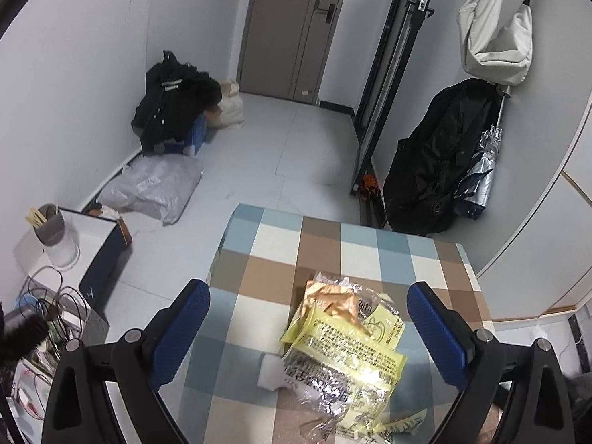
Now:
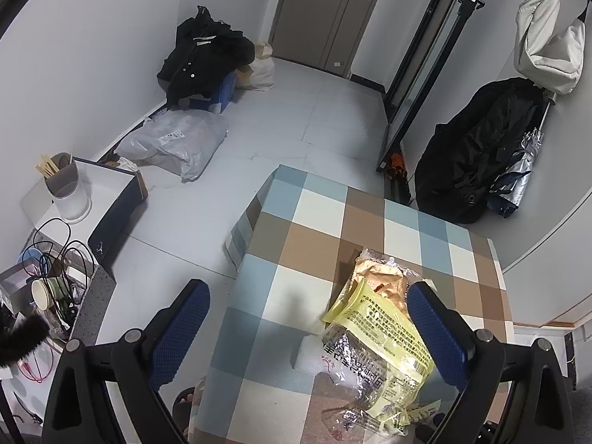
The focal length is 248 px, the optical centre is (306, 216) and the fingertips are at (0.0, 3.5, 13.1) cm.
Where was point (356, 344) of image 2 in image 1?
[315, 364]
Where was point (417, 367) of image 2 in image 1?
[383, 377]
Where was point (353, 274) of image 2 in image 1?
[305, 296]
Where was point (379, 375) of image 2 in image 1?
[344, 389]
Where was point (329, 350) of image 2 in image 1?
[290, 374]
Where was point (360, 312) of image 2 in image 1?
[315, 335]
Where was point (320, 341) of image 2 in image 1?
[281, 364]
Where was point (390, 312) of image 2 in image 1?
[345, 330]
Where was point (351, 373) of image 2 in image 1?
[315, 391]
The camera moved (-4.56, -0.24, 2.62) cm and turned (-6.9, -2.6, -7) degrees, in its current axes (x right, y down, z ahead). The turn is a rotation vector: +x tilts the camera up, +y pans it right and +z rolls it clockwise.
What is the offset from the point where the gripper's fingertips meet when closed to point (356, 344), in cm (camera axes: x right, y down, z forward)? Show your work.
In image 1: (315, 364)
Lens distortion: too large to triangulate
Estimated depth ≈ 19.0 cm
Right of the camera ≈ 4.3 cm
Down from the camera ≈ 11.0 cm
Offset = (right, down, depth) − fingertips = (4.3, 11.0, 19.0) − (0.0, 3.5, 13.1) = (4.3, 7.5, 5.9) cm
Is that point where the fingertips would close? no
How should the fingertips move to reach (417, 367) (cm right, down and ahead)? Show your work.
In image 1: (383, 377)
Lens distortion: too large to triangulate
Estimated depth ≈ 18.7 cm
Right of the camera ≈ 10.7 cm
Down from the camera ≈ 14.5 cm
Offset = (right, down, depth) − fingertips = (10.7, 14.5, 18.7) − (0.0, 3.5, 13.1) = (10.7, 11.0, 5.6) cm
Is that point where the fingertips would close? no
